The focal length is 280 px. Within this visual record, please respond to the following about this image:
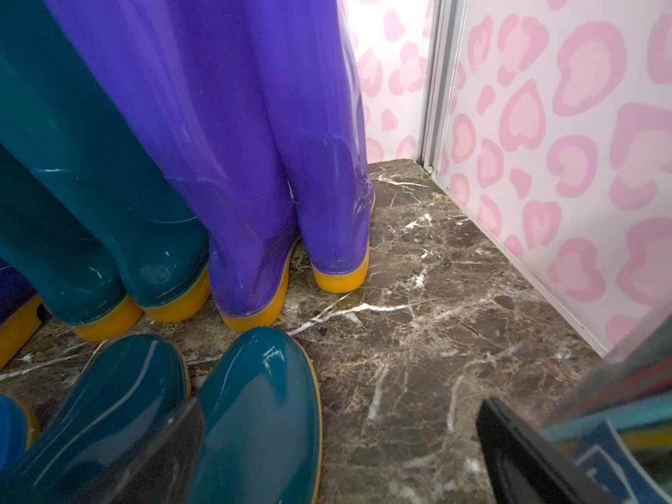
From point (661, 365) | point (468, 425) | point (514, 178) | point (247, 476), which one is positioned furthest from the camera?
point (514, 178)

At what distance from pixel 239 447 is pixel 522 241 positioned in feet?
1.261

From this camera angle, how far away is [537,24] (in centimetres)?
30.1

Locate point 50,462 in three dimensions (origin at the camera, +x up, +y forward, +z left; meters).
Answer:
(-0.102, 0.147, 0.149)

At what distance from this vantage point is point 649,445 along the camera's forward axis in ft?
0.356

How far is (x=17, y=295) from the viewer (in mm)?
255

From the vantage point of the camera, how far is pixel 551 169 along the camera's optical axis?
0.312 m

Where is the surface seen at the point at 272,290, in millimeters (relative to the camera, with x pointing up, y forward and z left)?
(-31, 246, 55)

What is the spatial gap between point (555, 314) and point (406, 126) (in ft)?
1.238

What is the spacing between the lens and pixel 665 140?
215 millimetres

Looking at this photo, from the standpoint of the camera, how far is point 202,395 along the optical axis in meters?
0.176

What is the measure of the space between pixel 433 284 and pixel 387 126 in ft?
1.066

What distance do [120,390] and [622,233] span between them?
417 millimetres

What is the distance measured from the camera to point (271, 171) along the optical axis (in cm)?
21.7

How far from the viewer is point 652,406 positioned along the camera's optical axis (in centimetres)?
10.7

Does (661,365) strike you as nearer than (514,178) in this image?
Yes

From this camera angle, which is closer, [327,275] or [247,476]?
[247,476]
